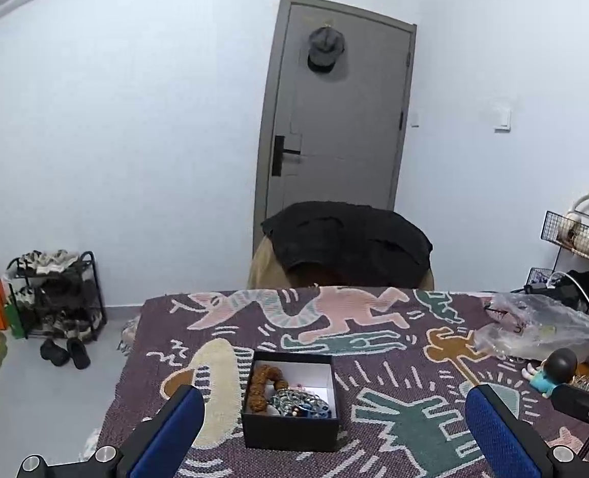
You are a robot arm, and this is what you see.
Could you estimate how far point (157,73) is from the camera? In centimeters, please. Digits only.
148
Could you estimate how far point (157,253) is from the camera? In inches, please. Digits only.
70
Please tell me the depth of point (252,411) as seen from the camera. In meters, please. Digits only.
0.30
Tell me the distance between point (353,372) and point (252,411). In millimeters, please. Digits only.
194
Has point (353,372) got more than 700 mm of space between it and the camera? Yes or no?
No.
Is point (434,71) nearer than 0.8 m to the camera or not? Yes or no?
No.
